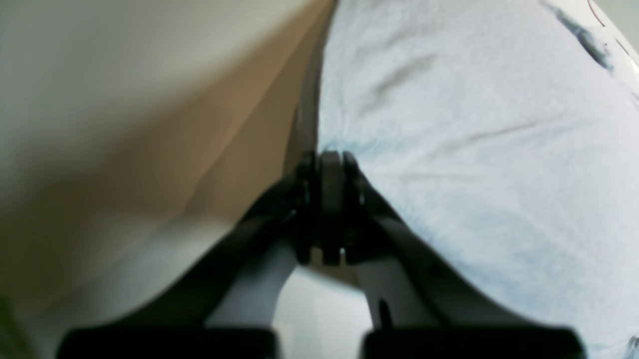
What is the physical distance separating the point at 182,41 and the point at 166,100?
5.1 centimetres

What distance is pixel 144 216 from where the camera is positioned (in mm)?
161

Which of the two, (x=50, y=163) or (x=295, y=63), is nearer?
(x=50, y=163)

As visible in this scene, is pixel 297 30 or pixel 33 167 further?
pixel 297 30

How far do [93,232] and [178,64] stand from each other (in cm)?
12.3

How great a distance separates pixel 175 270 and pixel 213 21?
186 mm

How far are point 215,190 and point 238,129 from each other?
0.153 feet

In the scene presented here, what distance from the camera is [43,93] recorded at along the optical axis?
16.3 centimetres

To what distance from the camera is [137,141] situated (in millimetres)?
171

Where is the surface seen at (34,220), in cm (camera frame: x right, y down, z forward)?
(-15.9, 2.1, 14.5)

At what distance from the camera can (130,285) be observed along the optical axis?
0.15m

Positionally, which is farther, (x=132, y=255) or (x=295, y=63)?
(x=295, y=63)

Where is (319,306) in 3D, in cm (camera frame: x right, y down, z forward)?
(-0.3, 8.0, 17.5)

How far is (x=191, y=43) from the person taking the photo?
0.20m

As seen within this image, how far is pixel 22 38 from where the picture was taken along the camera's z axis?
166mm

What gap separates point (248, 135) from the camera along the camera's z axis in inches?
7.63

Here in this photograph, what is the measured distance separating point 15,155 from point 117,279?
92 millimetres

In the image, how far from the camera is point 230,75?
0.20m

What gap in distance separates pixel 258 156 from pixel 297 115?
1.71 inches

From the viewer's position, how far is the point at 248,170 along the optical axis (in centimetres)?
18.7

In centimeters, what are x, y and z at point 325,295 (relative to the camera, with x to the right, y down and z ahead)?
(0.1, 7.5, 17.8)
